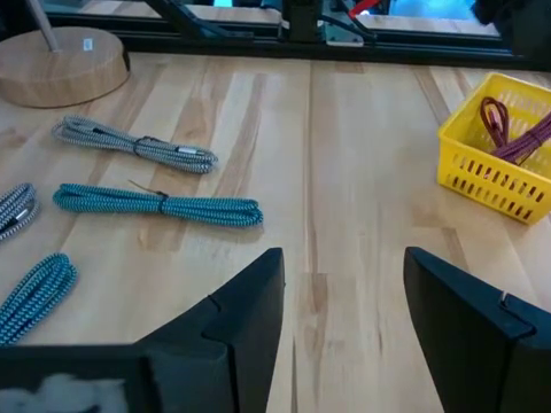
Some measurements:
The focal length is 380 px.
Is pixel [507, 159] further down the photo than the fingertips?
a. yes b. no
b.
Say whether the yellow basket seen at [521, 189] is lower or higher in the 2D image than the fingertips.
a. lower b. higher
b.
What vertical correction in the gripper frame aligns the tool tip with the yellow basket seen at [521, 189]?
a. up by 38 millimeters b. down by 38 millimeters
b.
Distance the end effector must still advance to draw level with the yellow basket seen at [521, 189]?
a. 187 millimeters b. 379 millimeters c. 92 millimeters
a.
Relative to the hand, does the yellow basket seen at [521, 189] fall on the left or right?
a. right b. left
a.
